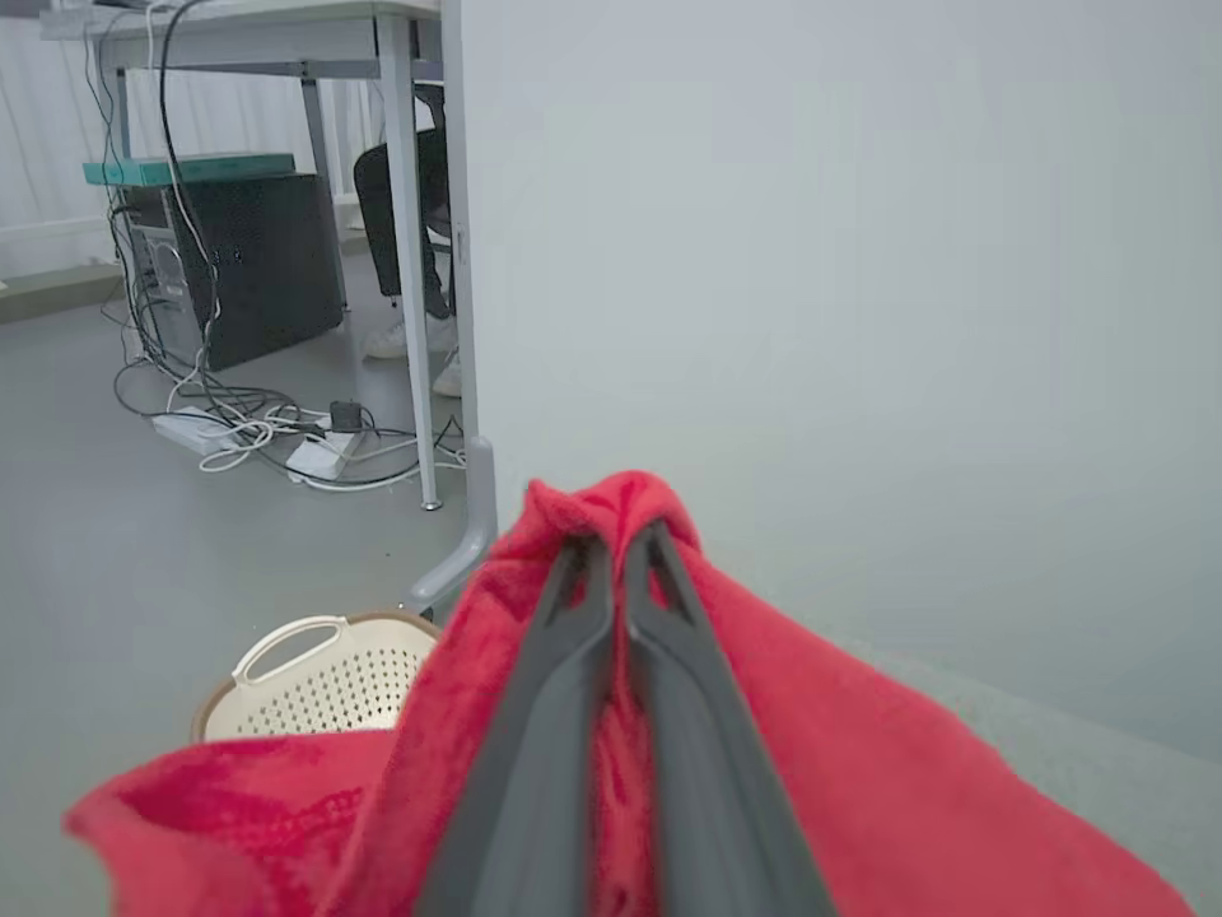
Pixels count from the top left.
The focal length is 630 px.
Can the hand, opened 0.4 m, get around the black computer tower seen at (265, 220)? Nope.
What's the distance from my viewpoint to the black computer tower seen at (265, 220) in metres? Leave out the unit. 1.651
